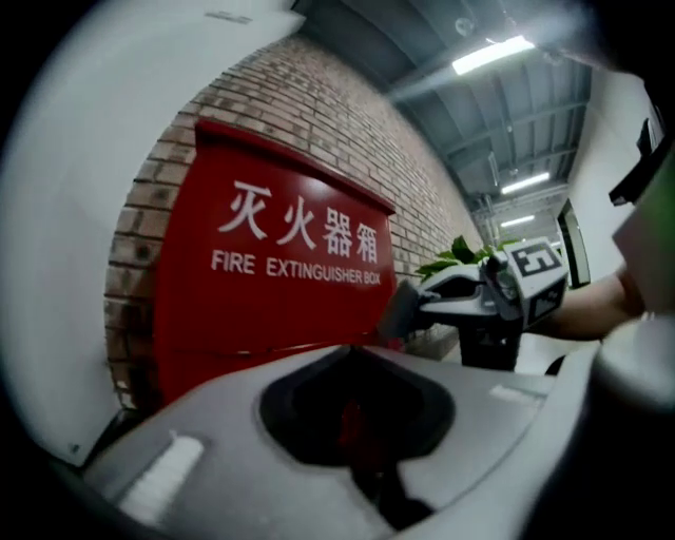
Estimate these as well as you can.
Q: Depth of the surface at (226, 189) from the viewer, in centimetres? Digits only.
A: 13.8
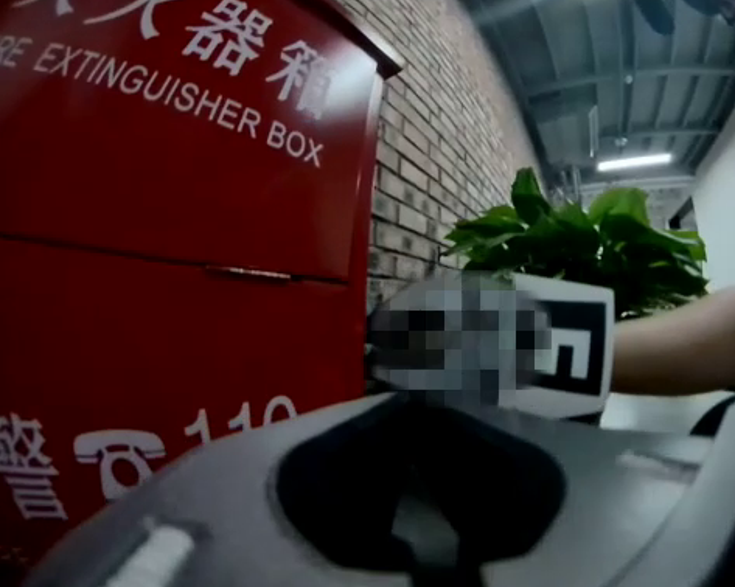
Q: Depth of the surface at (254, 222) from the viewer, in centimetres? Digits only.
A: 12.6
